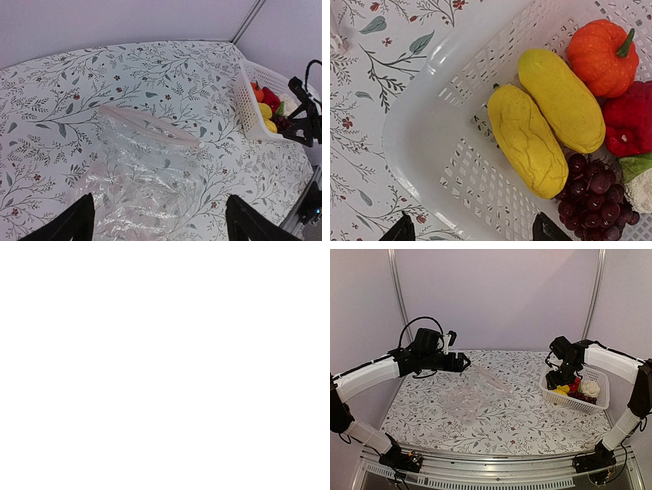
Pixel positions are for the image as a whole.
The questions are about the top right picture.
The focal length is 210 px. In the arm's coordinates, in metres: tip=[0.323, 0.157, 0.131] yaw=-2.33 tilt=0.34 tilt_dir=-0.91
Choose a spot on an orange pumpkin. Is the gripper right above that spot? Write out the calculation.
Orange pumpkin: at (602, 55)
Going straight down, the gripper lands at: (468, 187)
Error right in the image ≈ 0.120 m
Error up in the image ≈ 0.102 m
Image right, in the arm's axes = (cos(yaw), sin(yaw)) = (cos(-2.33), sin(-2.33)) = (-0.688, -0.725)
Image up, in the arm's axes = (-sin(yaw), cos(yaw)) = (0.725, -0.688)
Move = error right × image right + error up × image up = 0.120 × (-0.688, -0.725) + 0.102 × (0.725, -0.688) = (-0.009, -0.157) m
Goal = tip + move = (0.323, 0.157) + (-0.009, -0.157) = (0.314, 0.000) m
Distance to move = √((-0.009)² + (-0.157)²) = 0.157 m
Lined up (within 0.02 m)? 0.157 ≥ 0.02, so no
